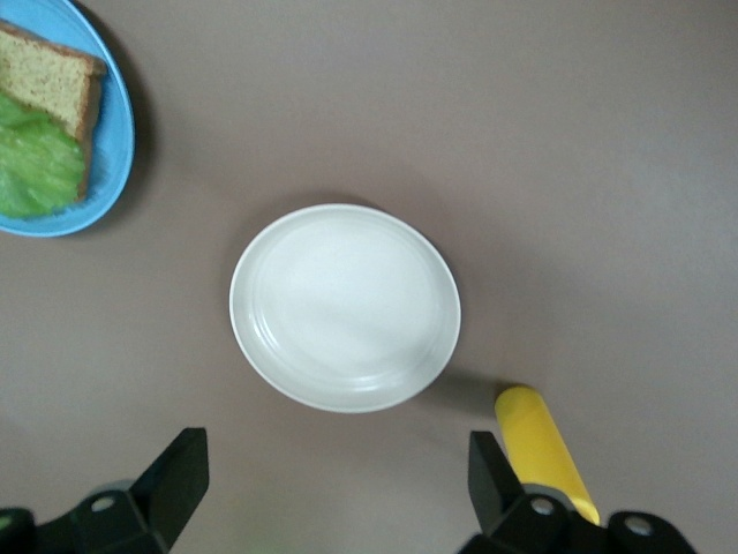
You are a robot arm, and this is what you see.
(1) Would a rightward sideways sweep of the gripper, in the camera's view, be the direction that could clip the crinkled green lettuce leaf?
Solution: No.
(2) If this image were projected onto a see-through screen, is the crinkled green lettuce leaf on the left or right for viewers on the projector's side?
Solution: Left.
